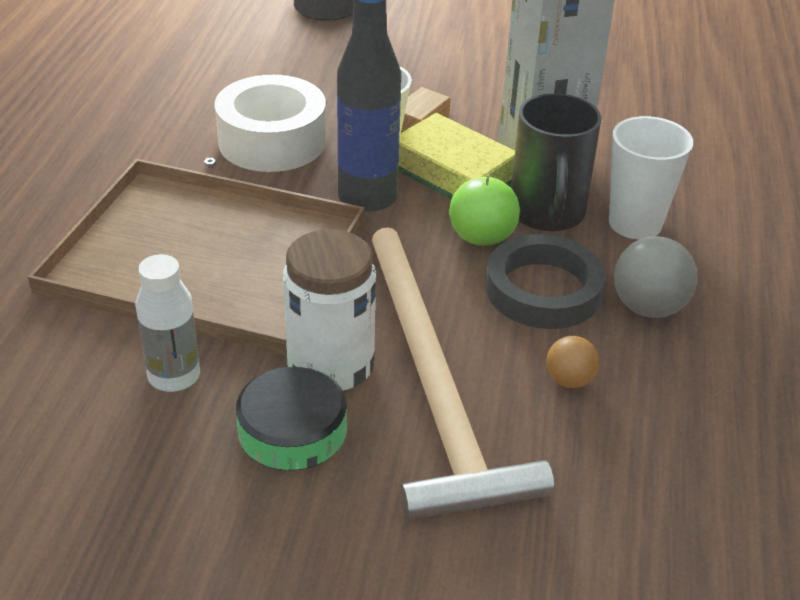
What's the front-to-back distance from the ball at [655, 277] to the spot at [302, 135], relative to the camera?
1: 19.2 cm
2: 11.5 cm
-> 1
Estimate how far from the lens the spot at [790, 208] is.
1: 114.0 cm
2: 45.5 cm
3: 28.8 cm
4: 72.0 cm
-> 1
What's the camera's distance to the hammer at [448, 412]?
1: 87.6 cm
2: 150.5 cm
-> 1
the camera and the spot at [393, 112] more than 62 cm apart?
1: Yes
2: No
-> 1
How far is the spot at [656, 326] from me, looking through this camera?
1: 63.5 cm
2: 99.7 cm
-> 2
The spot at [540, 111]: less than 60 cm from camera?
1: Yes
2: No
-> 2
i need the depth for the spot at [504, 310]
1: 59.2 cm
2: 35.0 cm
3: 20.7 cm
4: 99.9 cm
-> 4
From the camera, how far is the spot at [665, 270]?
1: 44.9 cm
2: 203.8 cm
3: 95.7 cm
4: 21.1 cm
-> 3
